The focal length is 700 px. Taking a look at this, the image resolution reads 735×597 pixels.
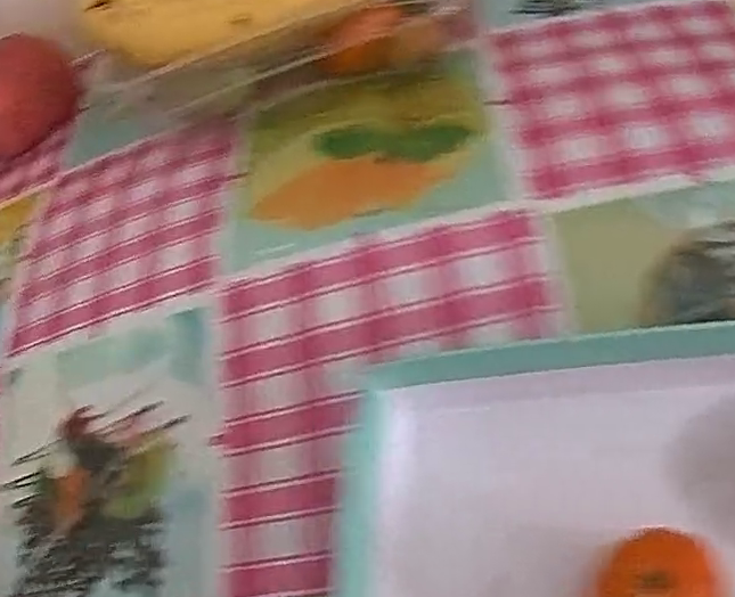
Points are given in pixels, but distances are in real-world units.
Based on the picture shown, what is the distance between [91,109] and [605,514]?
385 mm

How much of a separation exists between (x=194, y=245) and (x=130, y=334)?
4.6cm

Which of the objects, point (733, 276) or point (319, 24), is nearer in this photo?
point (733, 276)

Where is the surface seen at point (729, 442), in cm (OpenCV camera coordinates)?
(10.7, 4.0, 18.4)

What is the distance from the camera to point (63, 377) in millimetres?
288

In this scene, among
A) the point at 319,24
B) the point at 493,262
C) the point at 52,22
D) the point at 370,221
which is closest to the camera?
the point at 493,262

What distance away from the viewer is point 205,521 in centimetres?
23.1

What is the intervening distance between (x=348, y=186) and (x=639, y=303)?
0.126 m

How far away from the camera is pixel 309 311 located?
10.14 inches

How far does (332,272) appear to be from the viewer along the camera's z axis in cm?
26.2

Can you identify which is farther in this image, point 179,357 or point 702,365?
point 179,357

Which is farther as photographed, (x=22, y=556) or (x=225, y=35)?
(x=225, y=35)

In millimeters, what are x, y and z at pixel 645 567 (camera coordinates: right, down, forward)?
(66, 64, 149)

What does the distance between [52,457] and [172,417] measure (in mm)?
63

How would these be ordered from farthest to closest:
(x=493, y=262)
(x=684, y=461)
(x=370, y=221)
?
(x=370, y=221) → (x=493, y=262) → (x=684, y=461)

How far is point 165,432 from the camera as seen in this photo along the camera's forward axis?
25.6 cm

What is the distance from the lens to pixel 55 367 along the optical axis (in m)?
0.292

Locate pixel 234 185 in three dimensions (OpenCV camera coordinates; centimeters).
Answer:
(-6.0, -5.2, 31.0)

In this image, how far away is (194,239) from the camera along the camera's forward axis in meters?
0.298

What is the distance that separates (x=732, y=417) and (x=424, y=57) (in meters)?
0.209

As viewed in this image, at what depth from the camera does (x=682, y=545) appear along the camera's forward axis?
0.151 meters

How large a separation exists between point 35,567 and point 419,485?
164 mm

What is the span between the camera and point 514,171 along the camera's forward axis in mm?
259
